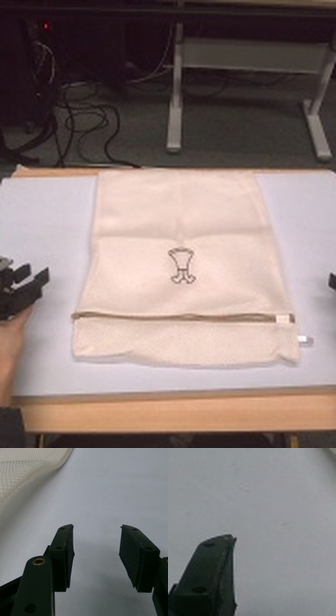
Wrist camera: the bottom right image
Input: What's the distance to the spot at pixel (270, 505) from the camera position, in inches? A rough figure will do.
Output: 8 inches
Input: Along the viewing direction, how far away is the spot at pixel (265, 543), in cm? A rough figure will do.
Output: 18 centimetres
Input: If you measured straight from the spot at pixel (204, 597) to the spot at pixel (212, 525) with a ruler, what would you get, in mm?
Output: 116 millimetres
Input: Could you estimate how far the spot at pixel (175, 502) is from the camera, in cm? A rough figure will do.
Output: 20 centimetres
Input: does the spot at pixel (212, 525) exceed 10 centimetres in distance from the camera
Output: yes
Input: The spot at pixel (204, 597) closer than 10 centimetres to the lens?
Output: yes
